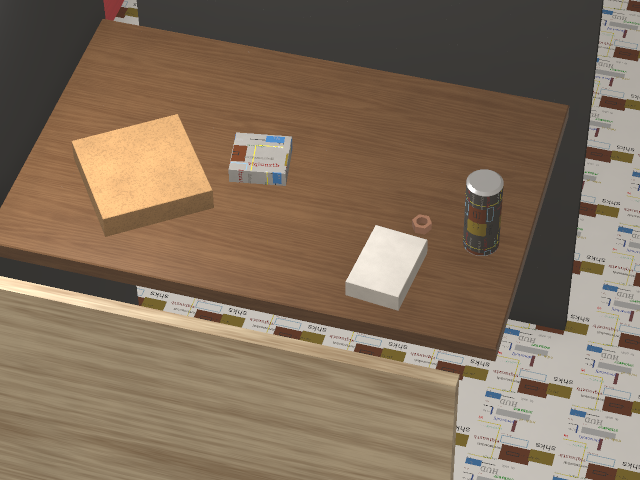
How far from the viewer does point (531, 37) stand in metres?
3.44

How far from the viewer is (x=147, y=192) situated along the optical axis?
3086mm

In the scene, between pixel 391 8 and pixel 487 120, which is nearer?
pixel 487 120

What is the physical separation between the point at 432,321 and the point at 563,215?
822 mm

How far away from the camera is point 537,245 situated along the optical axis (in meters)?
3.79

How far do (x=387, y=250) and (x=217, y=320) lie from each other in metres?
1.01

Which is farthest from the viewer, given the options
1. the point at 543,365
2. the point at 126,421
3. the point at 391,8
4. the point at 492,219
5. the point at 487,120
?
the point at 543,365

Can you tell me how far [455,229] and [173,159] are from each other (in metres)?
0.44

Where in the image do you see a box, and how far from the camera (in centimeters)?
[260, 159], 314.6 centimeters

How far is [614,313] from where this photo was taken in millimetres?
3969

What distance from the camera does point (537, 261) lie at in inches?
150.56

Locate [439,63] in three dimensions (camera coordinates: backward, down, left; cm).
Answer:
(-353.9, -29.9, -20.3)

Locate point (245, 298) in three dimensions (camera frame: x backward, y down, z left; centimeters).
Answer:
(-300.1, 8.4, 10.7)

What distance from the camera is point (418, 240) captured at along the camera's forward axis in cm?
302.6

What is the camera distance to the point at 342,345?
392.3 centimetres

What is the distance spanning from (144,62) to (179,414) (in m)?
0.84

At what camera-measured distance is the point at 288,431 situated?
2630 millimetres

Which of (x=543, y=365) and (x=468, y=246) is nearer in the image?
(x=468, y=246)
